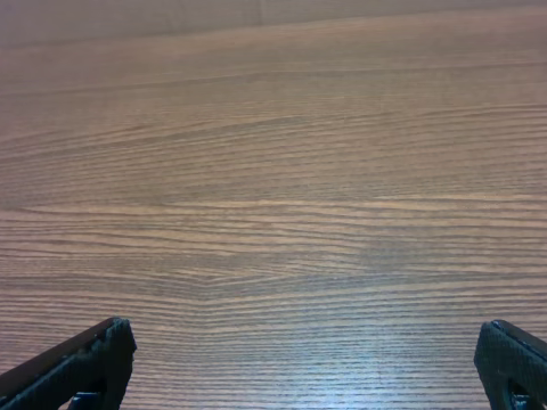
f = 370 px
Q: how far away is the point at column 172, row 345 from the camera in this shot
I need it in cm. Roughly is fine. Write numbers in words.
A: twenty-four centimetres
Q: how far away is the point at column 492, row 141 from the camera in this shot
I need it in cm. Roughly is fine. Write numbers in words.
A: thirty-two centimetres
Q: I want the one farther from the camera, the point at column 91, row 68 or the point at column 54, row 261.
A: the point at column 91, row 68
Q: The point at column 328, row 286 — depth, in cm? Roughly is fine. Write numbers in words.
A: twenty-five centimetres
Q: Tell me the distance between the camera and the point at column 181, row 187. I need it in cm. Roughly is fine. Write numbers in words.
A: thirty-four centimetres
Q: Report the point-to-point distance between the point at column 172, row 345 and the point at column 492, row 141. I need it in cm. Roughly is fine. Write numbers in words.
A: thirty-one centimetres
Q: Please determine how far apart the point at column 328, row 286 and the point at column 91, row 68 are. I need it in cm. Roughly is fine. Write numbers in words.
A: forty-nine centimetres
